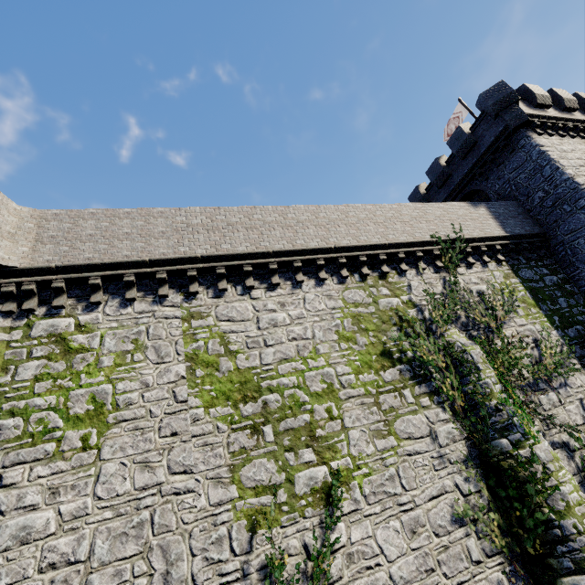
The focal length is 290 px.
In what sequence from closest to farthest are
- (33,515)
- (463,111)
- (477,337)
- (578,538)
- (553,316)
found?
(33,515)
(578,538)
(477,337)
(553,316)
(463,111)

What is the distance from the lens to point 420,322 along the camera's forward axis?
470 inches

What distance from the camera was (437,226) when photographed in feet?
48.0

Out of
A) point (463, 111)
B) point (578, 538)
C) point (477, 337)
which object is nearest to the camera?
point (578, 538)

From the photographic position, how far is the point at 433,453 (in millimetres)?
9344

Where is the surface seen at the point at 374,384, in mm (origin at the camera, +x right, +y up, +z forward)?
(2830, -3177, 10117)

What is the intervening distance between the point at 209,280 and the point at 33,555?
805 cm

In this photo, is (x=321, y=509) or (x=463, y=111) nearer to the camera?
(x=321, y=509)

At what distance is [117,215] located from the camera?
10.8 meters

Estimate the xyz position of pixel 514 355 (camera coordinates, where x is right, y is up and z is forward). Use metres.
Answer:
(8.79, -2.48, 11.59)

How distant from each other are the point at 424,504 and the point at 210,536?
6028mm

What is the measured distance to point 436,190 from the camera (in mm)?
22703

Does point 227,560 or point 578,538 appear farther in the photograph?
point 578,538

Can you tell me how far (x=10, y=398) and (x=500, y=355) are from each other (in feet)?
52.4

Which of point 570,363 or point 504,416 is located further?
point 570,363

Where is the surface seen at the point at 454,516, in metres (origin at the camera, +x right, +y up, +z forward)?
(4.74, -6.55, 8.54)

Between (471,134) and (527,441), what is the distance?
18.7 meters

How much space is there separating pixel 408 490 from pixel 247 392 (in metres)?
5.56

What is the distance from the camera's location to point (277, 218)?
1249cm

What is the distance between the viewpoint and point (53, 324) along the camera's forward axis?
8.87 metres

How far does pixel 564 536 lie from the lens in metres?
8.06

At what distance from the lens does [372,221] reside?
13.7 m

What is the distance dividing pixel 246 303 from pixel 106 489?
635 centimetres
